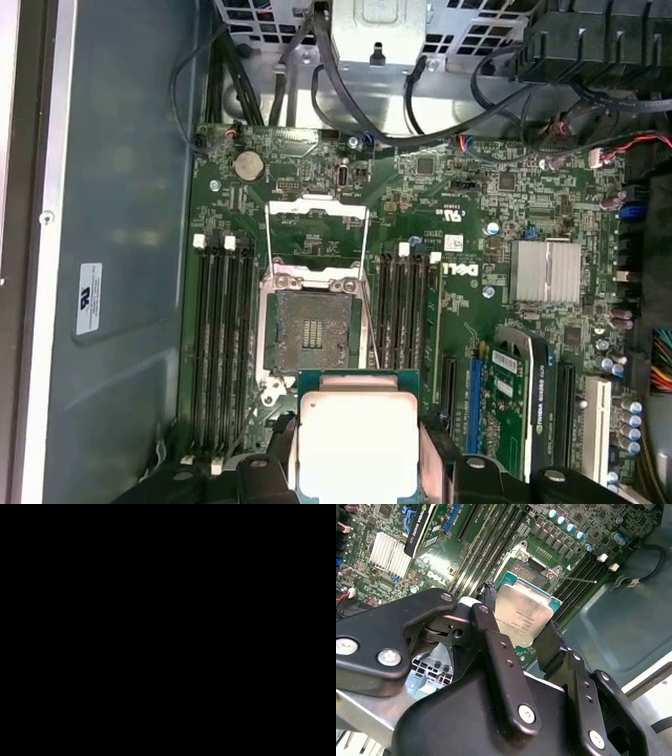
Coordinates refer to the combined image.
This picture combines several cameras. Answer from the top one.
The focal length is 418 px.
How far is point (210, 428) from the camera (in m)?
0.285
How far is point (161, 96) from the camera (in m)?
0.237
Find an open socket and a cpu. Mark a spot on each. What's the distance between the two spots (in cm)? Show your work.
Open socket: pixel (314, 330), depth ≈ 28.7 cm
Cpu: pixel (357, 435), depth ≈ 14.8 cm
Difference in the image plane ≈ 2.5 cm
Depth difference = 28.7 - 14.8 = 13.9 cm
Straight-line distance = √(difference in the image plane² + depth difference²) = √(2.5² + 13.9²) = 14.1 cm
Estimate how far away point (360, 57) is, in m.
0.211
